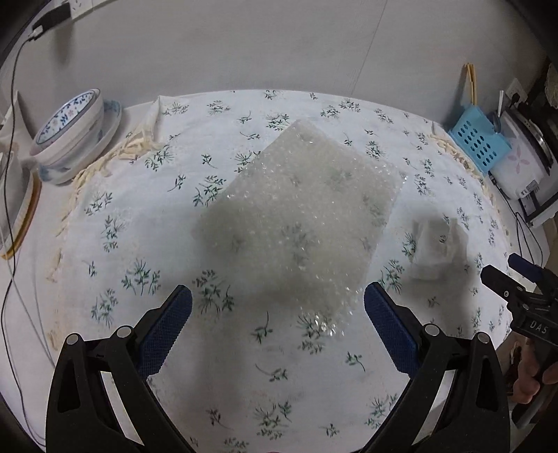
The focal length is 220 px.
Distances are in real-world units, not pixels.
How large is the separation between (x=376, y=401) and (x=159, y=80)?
550 mm

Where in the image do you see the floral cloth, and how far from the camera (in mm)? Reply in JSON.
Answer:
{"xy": [115, 223], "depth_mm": 198}

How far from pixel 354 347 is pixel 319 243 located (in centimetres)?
11.4

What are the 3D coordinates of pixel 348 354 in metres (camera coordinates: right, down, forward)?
(0.070, 0.122, 0.175)

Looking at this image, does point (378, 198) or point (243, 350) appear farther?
point (378, 198)

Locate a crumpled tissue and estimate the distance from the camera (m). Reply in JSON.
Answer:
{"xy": [438, 247], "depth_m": 0.226}

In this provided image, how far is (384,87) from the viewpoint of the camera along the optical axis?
0.34m

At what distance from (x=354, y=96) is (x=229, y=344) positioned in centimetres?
47.1

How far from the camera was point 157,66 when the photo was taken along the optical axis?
0.24m

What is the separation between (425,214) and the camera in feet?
0.86

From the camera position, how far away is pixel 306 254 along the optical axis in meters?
0.21

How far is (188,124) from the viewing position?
0.907ft

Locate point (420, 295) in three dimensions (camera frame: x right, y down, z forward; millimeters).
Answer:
(172, 80, 207)

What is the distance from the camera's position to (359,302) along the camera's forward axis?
7.81 inches

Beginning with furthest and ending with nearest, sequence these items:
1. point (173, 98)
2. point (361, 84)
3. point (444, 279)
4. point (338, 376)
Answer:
point (361, 84), point (173, 98), point (444, 279), point (338, 376)

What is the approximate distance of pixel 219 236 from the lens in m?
0.21

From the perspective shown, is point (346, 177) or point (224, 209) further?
point (346, 177)

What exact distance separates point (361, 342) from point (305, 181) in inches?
7.55

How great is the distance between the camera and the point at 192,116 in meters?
0.29
